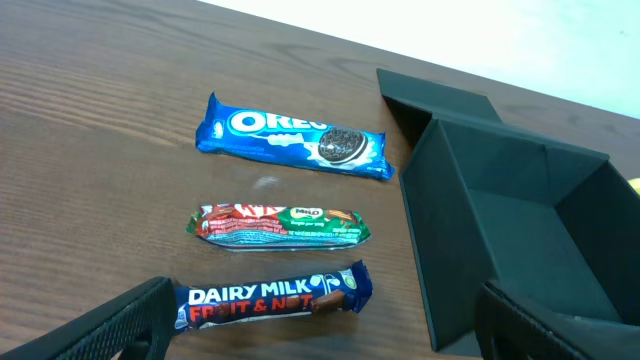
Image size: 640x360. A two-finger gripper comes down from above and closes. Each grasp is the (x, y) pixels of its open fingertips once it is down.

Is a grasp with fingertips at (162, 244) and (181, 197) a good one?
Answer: No

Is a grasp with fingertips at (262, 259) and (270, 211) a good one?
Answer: Yes

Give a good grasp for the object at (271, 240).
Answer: [[282, 271], [283, 201]]

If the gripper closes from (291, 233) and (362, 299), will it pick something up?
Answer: No

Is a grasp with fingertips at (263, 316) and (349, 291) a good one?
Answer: No

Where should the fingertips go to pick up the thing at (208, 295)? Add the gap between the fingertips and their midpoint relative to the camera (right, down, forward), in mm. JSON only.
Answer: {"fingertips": [[275, 278], [288, 338]], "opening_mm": 42, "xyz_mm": [-27, 85, 218]}

